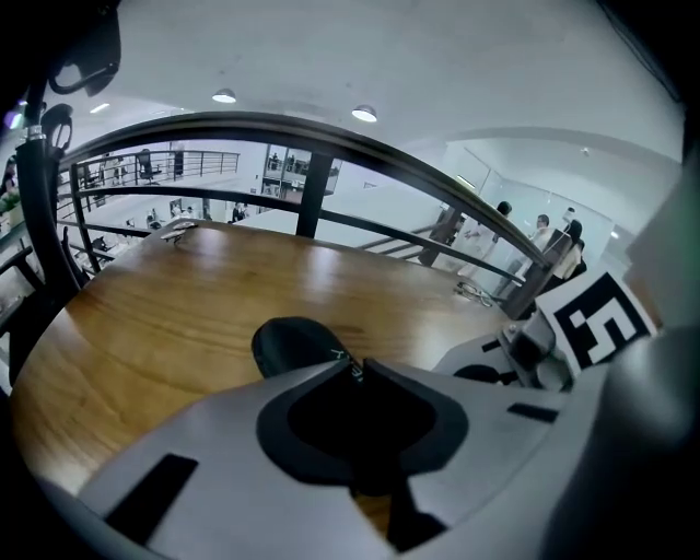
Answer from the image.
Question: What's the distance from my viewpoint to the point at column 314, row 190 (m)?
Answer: ~0.418 meters

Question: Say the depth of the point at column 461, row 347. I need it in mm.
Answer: ~122 millimeters

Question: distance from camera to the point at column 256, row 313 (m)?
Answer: ~0.182 meters

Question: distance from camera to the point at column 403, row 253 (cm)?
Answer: ~228.4 centimeters

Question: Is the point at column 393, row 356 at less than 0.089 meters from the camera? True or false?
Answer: false

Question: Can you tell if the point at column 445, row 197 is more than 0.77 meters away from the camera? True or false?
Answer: false

